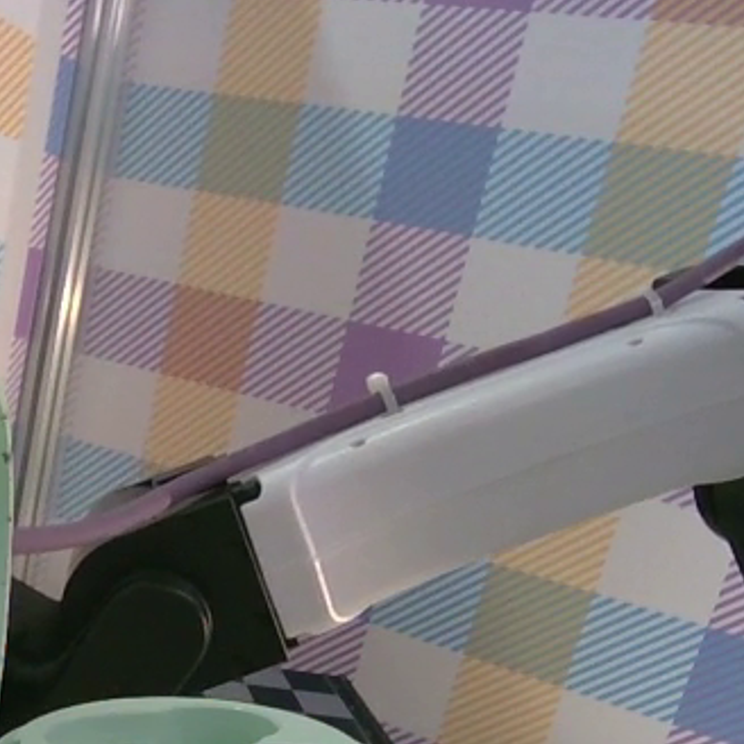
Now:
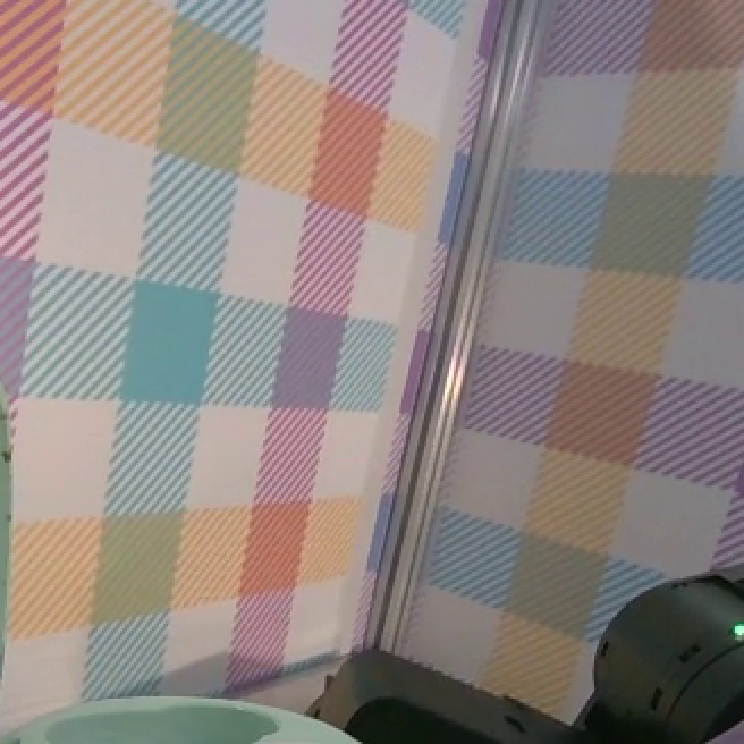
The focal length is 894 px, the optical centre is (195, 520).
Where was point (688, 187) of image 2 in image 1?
[281, 113]
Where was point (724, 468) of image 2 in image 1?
[317, 392]
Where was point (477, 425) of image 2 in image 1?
[96, 351]
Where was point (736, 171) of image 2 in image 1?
[322, 100]
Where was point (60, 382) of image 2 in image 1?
out of view
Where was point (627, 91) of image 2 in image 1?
[225, 9]
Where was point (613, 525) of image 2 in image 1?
[224, 450]
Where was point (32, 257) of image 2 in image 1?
out of view
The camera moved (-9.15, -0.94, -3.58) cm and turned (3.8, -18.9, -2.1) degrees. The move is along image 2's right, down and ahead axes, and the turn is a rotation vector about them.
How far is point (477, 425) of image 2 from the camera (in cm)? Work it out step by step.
In image 1: (96, 351)
Lens distortion: small
Corrected for the turn = (96, 351) rotated by (-3.8, 18.9, 2.1) degrees = (399, 412)
Disparity in x = 399 - 477 = -78 px
Pixels from centre = 399 - 195 = 204 px
Depth = (focal length · move right - pixels from centre · move ahead) / disparity = (894 · (-9.15) - 204 · (-3.58)) / (-78) = (-8180.1 - (-730.32)) / (-78) = -7449.78 / (-78) = 95.5 cm
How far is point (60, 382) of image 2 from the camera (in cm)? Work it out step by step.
In image 1: out of view, so can't triangulate
Estimated depth ≈ 61.2 cm
